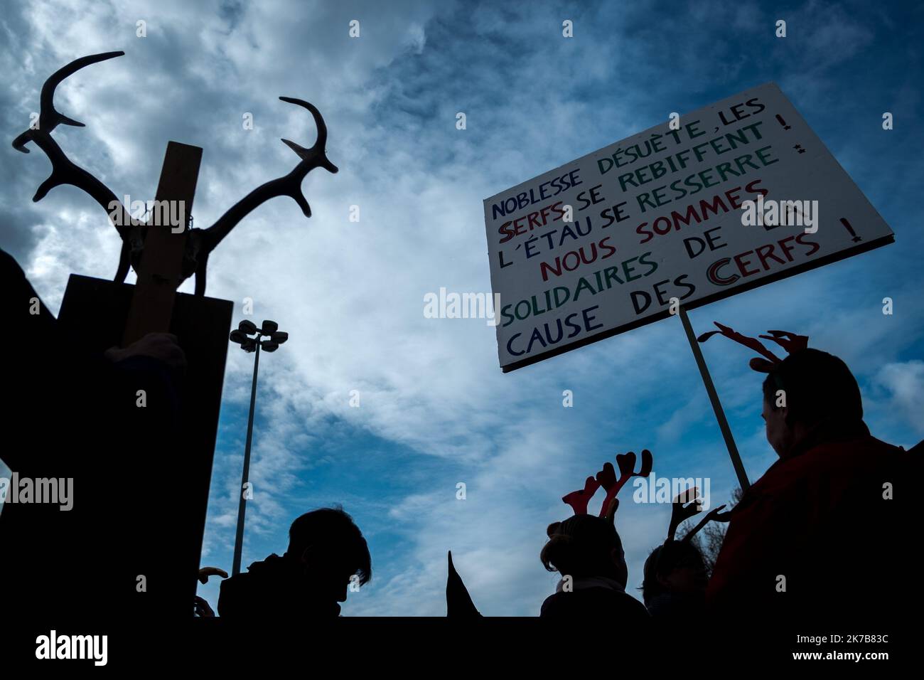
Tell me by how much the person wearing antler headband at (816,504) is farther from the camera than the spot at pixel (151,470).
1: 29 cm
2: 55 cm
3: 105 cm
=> 1: 29 cm
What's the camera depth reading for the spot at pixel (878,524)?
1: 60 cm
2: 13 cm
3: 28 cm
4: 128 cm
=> 4: 128 cm
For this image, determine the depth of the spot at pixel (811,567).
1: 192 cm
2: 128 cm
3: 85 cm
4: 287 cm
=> 2: 128 cm
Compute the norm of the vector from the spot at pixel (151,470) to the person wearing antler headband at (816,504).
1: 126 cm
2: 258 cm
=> 1: 126 cm
